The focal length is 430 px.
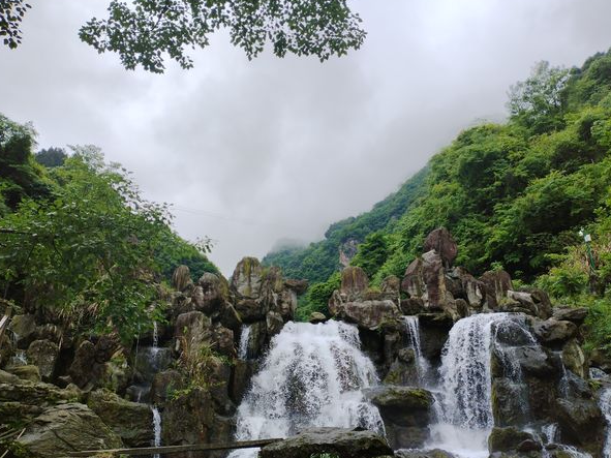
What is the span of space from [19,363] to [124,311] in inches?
431

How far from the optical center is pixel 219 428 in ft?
48.7

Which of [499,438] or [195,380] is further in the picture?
[195,380]

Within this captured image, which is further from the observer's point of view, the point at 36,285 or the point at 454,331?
the point at 454,331

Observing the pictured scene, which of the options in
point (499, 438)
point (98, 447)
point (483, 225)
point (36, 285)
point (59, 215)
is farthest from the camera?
point (483, 225)

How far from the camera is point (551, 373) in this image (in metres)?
12.8

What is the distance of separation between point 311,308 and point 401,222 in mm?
13821

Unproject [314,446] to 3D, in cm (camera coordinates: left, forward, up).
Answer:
(-15, 704, -359)

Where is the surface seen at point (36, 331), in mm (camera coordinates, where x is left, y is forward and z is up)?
(9823, 15548, -3745)

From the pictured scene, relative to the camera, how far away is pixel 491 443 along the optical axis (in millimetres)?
11615

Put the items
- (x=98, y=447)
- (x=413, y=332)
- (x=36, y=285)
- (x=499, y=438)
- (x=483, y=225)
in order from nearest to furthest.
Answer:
1. (x=36, y=285)
2. (x=98, y=447)
3. (x=499, y=438)
4. (x=413, y=332)
5. (x=483, y=225)

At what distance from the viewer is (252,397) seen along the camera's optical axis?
679 inches

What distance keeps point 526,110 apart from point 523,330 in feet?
95.1

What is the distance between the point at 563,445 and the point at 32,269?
1312 centimetres

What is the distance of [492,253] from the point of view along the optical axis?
26195mm

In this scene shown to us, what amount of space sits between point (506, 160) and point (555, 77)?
43.1 ft

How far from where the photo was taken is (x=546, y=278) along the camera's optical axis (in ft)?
68.3

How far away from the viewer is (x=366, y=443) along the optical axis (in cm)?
715

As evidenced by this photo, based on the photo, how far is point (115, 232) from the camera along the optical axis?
18.1 feet

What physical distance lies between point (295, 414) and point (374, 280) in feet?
61.9

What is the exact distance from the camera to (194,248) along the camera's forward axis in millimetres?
6756

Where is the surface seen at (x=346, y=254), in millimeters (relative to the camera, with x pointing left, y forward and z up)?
(-5489, 56874, -3453)

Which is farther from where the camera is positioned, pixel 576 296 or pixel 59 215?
pixel 576 296
